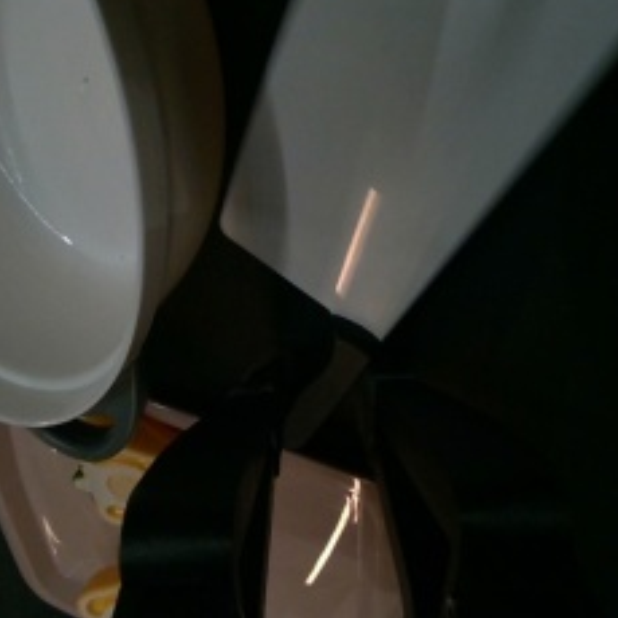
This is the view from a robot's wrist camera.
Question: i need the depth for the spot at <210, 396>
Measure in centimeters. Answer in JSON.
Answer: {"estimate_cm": 17.7}

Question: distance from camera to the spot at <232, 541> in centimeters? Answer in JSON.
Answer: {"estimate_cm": 6.9}

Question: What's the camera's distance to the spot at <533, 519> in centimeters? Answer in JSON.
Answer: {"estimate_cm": 7.1}

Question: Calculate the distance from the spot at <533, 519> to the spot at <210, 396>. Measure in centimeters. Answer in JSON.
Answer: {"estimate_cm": 13.2}

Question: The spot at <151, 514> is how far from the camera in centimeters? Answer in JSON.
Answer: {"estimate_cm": 7.1}

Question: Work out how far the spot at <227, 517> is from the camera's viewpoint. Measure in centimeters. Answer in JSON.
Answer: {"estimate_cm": 7.0}

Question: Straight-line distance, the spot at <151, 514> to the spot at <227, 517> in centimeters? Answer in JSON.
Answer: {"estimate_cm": 1.3}

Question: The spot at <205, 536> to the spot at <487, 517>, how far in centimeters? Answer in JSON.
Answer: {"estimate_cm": 4.7}

